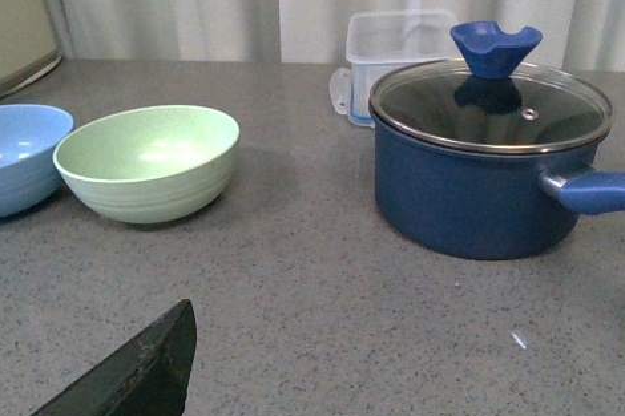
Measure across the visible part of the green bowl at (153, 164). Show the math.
Actual size ~ 12.7 cm
Edge pixels: (55, 164), (236, 164)
Apparent size = 236 - 55 = 181 px
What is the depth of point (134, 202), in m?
0.359
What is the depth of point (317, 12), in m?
0.716
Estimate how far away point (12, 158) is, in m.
0.457
